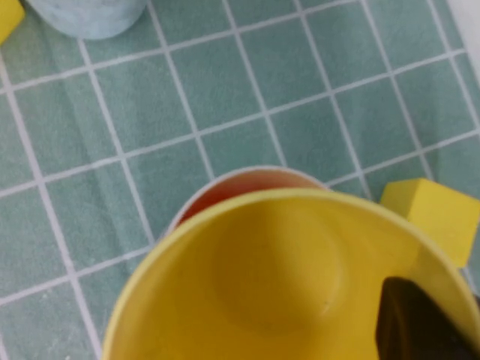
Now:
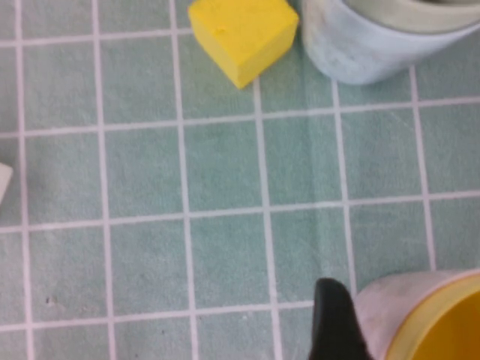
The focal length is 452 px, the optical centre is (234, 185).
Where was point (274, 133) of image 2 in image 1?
[29, 103]
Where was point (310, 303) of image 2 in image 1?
[110, 262]
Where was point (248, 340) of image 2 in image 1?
[53, 316]
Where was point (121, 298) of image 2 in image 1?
out of view
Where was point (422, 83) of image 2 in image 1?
[168, 28]
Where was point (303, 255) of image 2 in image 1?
[91, 217]
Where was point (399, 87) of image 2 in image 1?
[146, 35]
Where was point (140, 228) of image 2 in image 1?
out of view
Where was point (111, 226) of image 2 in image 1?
out of view
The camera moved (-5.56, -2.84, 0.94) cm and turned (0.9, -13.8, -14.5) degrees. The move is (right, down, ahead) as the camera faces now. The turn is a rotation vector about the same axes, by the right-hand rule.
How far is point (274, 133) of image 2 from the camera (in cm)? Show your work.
In image 1: (29, 103)
Lens distortion: small
Without the rotation = (29, 103) rotated by (-0.9, 13.8, 14.5) degrees = (172, 84)
Shift in x = 172 - 274 = -102 px
Pixels from centre = 172 - 234 = -62 px
Depth = (focal length × move right - pixels from centre × move ahead) / shift = (452 × (-5.56) - (-62) × 0.94) / (-102) = (-2513.12 - (-58.28)) / (-102) = -2454.84 / (-102) = 24.1 cm
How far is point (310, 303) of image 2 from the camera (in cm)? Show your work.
In image 1: (110, 262)
Lens distortion: small
Without the rotation = (110, 262) rotated by (-0.9, 13.8, 14.5) degrees = (205, 247)
Shift in x = 205 - 310 = -105 px
Pixels from centre = 205 - 234 = -29 px
Depth = (focal length × move right - pixels from centre × move ahead) / shift = (452 × (-5.56) - (-29) × 0.94) / (-105) = (-2513.12 - (-27.26)) / (-105) = -2485.86 / (-105) = 23.7 cm
